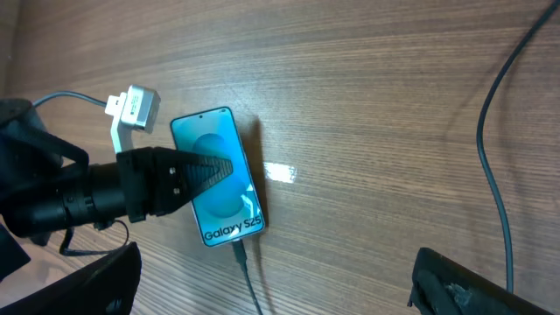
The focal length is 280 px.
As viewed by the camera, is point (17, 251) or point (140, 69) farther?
point (140, 69)

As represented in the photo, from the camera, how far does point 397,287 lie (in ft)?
0.828

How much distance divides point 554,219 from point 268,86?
283 mm

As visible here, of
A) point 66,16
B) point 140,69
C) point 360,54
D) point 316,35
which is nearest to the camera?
point 360,54

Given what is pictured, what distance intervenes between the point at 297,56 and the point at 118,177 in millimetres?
223

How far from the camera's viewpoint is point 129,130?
28.3 cm

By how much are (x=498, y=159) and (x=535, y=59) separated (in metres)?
0.084

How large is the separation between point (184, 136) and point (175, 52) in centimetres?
18.4

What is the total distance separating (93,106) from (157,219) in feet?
0.861

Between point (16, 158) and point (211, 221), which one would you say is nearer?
point (16, 158)

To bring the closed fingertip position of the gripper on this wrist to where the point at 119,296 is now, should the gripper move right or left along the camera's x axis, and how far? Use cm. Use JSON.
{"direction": "left", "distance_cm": 4.6}

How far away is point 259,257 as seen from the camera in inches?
12.58

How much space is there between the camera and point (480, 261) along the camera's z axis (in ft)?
0.743

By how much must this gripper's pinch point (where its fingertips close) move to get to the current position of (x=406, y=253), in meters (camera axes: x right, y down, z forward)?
(0.115, 0.051, 0.157)

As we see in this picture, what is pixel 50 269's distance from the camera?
0.516 metres

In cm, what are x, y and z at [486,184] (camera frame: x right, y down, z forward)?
(17.1, 2.2, 23.0)

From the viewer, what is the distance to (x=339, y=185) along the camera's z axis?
286mm

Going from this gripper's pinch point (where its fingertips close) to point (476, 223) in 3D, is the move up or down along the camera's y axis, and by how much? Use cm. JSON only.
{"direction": "down", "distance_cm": 2.0}

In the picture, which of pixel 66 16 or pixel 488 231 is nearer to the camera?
pixel 488 231

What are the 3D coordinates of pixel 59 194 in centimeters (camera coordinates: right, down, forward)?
(-18.8, 3.3, 24.2)

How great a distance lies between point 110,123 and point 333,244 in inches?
16.33

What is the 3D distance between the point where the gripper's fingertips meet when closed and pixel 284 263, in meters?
0.225

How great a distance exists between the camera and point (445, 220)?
24.0cm

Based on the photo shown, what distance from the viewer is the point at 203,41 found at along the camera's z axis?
39.4cm

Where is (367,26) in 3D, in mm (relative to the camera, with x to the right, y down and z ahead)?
(92, -133, 289)

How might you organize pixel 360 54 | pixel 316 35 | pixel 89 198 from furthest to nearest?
1. pixel 316 35
2. pixel 360 54
3. pixel 89 198

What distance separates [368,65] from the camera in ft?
0.931
